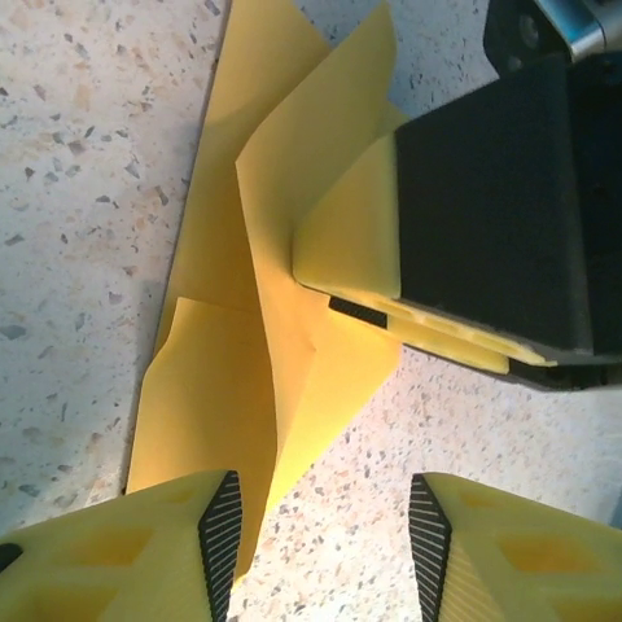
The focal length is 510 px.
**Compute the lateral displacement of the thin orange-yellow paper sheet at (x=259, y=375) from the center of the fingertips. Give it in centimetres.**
1.7 cm left, approximately.

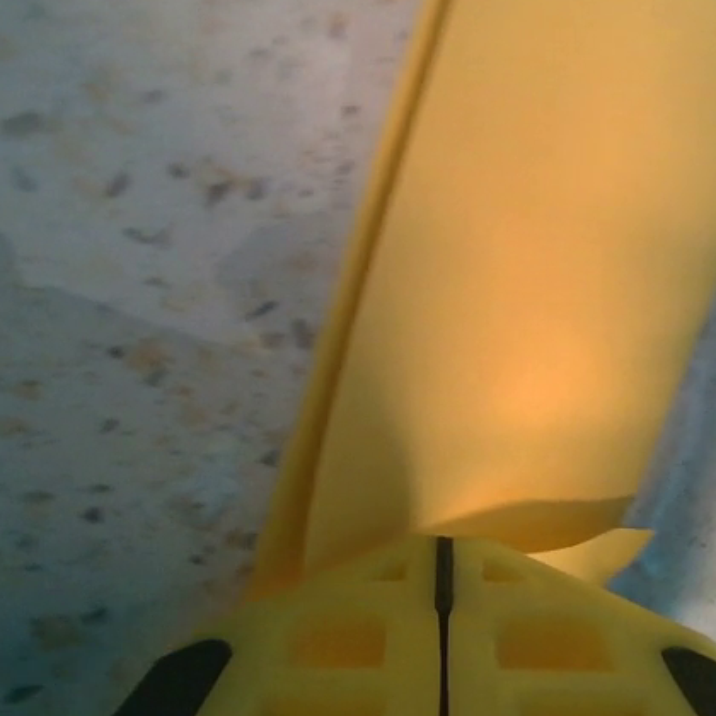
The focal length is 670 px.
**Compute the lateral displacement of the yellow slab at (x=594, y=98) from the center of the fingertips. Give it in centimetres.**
2.2 cm right, approximately.

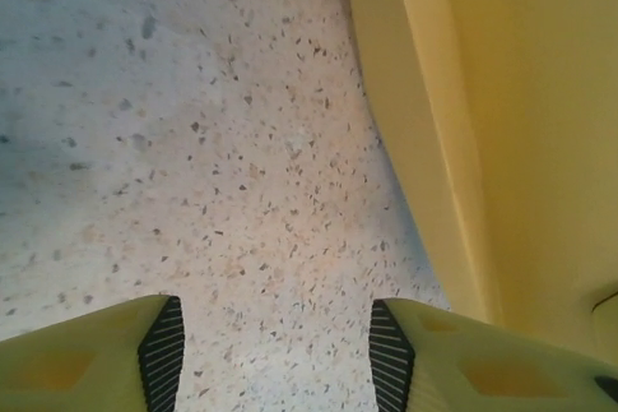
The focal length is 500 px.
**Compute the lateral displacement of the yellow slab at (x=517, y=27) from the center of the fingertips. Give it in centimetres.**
7.5 cm right, approximately.

